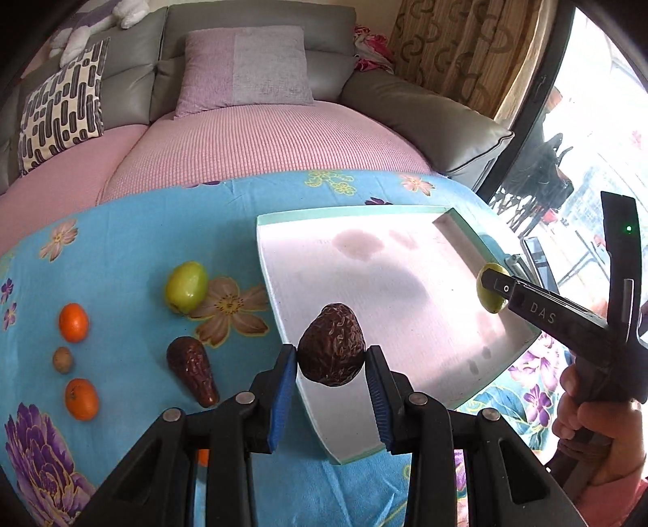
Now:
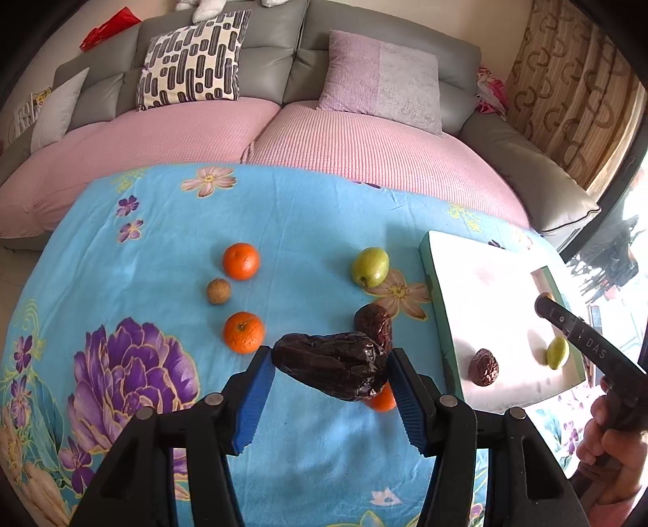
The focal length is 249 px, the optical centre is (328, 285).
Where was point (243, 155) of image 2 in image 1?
[98, 196]
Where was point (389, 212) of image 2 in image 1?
[223, 208]
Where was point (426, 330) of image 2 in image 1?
[266, 348]
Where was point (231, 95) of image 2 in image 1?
[96, 132]
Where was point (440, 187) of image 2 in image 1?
[304, 158]
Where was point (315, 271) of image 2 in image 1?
[136, 311]
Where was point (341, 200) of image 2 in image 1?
[169, 214]
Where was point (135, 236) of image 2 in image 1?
[13, 321]
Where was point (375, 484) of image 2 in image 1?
out of view
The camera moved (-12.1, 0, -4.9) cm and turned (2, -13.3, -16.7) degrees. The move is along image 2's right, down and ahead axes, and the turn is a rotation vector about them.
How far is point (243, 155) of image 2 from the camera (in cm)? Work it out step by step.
Same point in image 1: (98, 196)
Lens distortion: too large to triangulate
Estimated depth ≈ 44.8 cm
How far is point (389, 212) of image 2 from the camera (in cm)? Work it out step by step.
Same point in image 1: (223, 208)
Lens distortion: too large to triangulate
Estimated depth ≈ 35.1 cm
